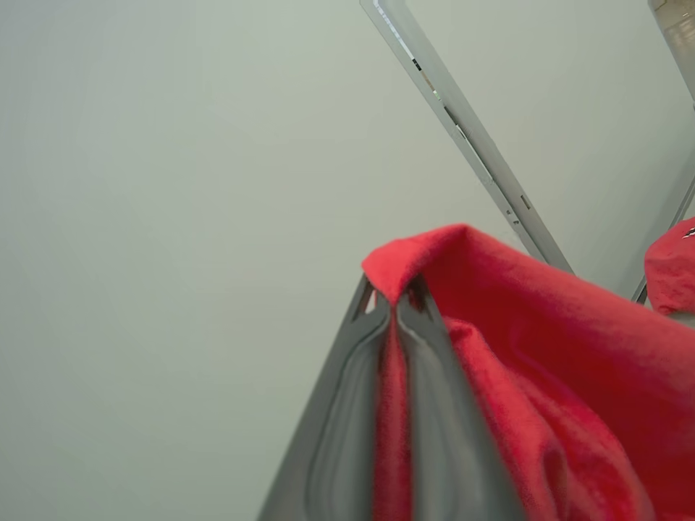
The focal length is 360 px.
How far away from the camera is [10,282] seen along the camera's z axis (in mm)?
388

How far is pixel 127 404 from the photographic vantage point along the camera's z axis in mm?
430

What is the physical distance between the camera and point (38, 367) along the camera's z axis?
0.40m

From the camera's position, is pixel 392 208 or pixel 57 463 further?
pixel 392 208

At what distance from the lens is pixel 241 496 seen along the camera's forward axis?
18.81 inches

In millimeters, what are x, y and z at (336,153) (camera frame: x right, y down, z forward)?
(-15, -168, 547)

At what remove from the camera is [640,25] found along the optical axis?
36.92 inches

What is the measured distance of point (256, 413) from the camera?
1.602ft

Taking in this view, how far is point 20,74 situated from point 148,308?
29.1 centimetres

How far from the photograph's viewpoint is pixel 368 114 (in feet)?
1.88

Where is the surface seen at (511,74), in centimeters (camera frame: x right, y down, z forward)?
(35.7, -40.5, 71.2)

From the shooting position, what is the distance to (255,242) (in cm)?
49.4

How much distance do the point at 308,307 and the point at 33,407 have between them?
1.049 ft

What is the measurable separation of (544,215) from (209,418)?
72.8cm

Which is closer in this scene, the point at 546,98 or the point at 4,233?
the point at 4,233

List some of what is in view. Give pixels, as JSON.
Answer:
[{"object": "red cloth", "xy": [570, 375]}]

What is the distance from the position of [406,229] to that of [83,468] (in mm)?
516

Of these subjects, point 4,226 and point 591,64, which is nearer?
point 4,226
